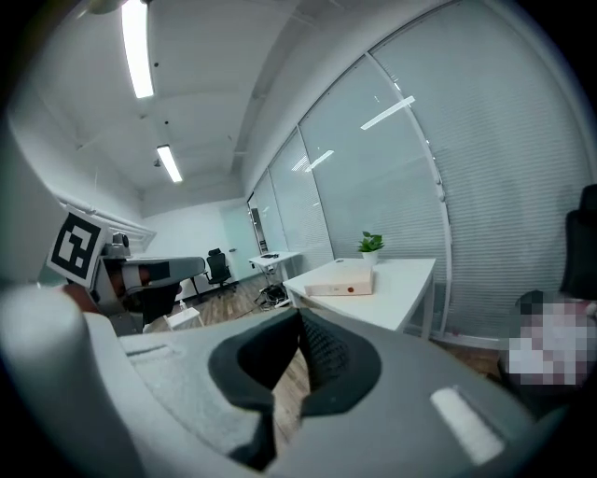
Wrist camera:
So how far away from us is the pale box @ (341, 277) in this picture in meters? approx. 0.67 m
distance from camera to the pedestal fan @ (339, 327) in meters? I don't see any pedestal fan in this image.
